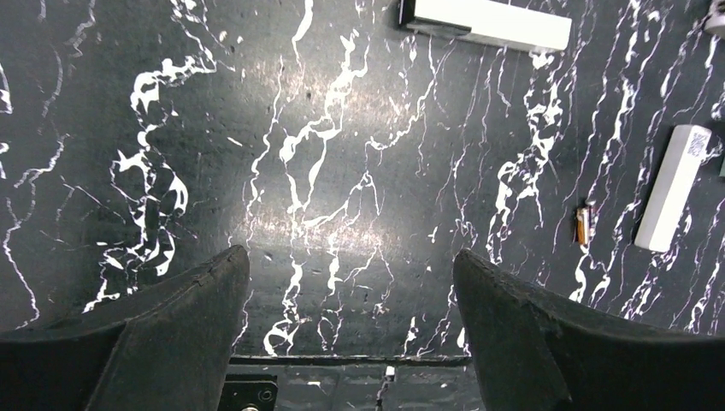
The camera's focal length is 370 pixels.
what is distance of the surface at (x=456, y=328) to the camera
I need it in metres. Around 0.393 metres
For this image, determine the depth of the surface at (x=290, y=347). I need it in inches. Around 13.2 inches
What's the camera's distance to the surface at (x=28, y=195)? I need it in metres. Around 0.246 metres
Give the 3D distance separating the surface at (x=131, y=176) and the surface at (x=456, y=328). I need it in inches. Around 13.1 inches
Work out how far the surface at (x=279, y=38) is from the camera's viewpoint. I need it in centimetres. Around 27.3 centimetres
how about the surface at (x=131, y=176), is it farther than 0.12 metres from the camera Yes
